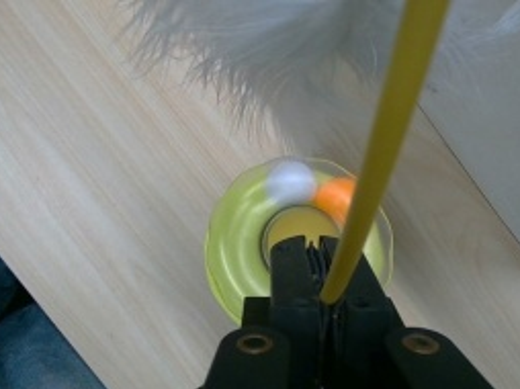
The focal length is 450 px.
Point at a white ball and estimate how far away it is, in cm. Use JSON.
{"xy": [291, 183], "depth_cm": 17.2}
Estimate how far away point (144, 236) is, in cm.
29.0
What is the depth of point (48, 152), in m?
0.288
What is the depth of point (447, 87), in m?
0.245
